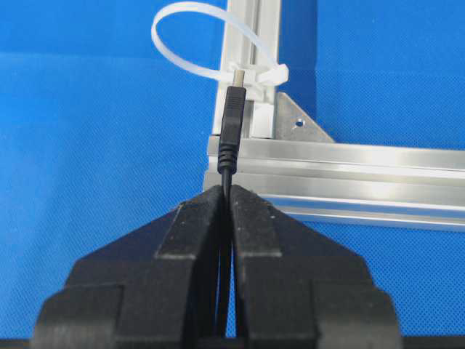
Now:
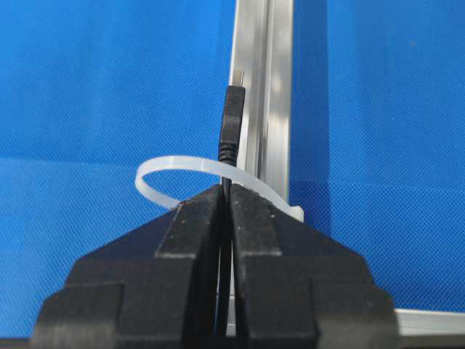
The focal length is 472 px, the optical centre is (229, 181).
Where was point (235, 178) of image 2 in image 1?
[228, 18]
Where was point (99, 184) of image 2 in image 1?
[121, 74]
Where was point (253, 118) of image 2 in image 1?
[250, 11]
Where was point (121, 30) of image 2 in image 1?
out of view
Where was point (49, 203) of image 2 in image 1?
[79, 89]
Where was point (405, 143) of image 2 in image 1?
[383, 38]
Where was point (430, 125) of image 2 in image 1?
[405, 24]
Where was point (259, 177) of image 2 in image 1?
[253, 56]
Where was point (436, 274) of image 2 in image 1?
[405, 137]
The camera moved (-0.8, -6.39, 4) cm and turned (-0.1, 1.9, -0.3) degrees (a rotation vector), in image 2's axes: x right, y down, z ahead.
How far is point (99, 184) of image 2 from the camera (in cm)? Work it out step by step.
In image 1: (121, 74)
Lens distortion: small
With the camera's turn undone = (121, 74) rotated by (0.1, -1.9, 0.3) degrees = (105, 72)
Disparity in y = 72 - 184 = -112 px
Pixels from centre = 72 - 181 = -109 px
Depth = (focal length · move down - pixels from centre · move ahead) / disparity = (472 · (-6.39) - (-109) · 4) / (-112) = (-3016.08 - (-436)) / (-112) = -2580.08 / (-112) = 23.0 cm
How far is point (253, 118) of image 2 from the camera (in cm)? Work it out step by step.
In image 1: (250, 11)
Lens distortion: small
With the camera's turn undone = (250, 11) rotated by (0.1, -1.9, 0.3) degrees = (235, 10)
Disparity in y = 10 - 118 = -108 px
Pixels from centre = 10 - 181 = -171 px
Depth = (focal length · move down - pixels from centre · move ahead) / disparity = (472 · (-6.39) - (-171) · 4) / (-108) = (-3016.08 - (-684)) / (-108) = -2332.08 / (-108) = 21.6 cm
